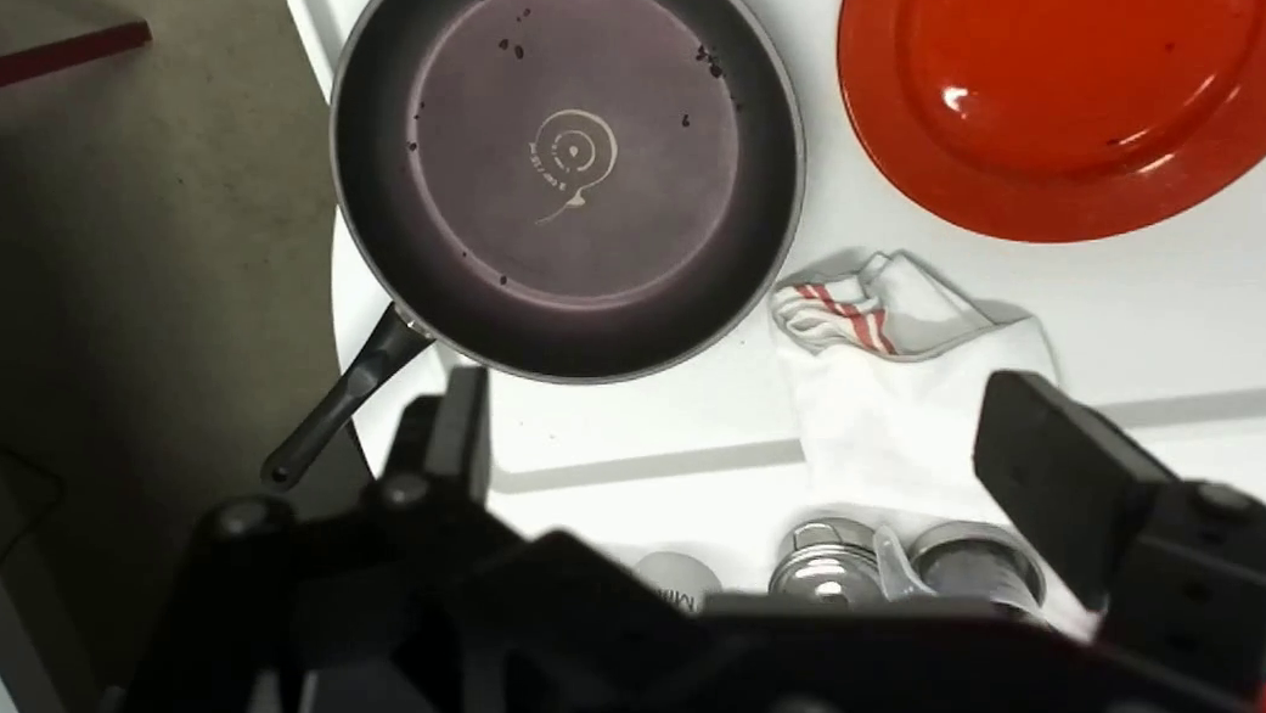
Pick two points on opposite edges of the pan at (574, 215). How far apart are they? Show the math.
True size ≈ 31.1 cm
Opposite edges: (334, 182), (777, 266)
Apparent size = sqrt((777 - 334)^2 + (266 - 182)^2) = 451 px
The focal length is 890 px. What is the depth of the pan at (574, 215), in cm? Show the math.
Distance = focal length * true size / apparent size = 890 * 31.1 / 451 = 61.4 cm
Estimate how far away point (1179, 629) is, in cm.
8.7
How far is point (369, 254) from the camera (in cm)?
64.1
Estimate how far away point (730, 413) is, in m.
0.690
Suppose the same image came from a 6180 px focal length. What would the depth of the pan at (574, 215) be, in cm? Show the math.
Distance = focal length * true size / apparent size = 6180 * 31.1 / 451 = 426.2 cm
